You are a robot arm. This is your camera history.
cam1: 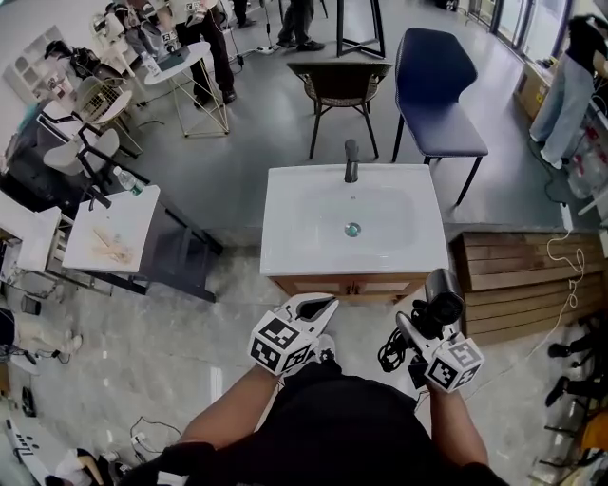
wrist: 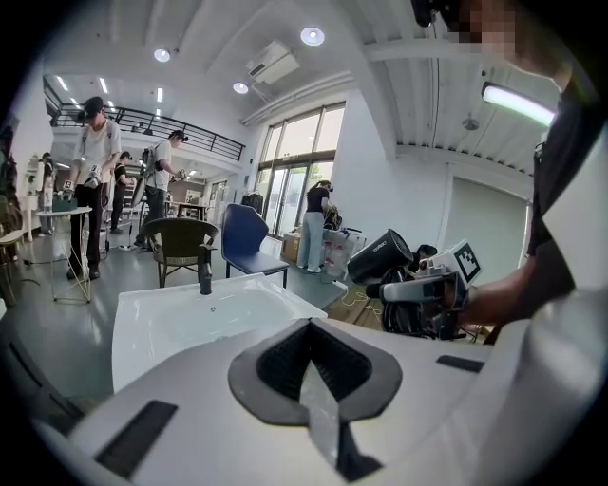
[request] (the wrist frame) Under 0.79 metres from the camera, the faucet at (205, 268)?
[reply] Yes
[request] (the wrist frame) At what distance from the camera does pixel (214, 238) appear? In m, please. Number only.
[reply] 1.03
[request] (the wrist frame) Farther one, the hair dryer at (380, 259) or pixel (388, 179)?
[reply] pixel (388, 179)
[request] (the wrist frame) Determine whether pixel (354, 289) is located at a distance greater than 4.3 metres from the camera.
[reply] No
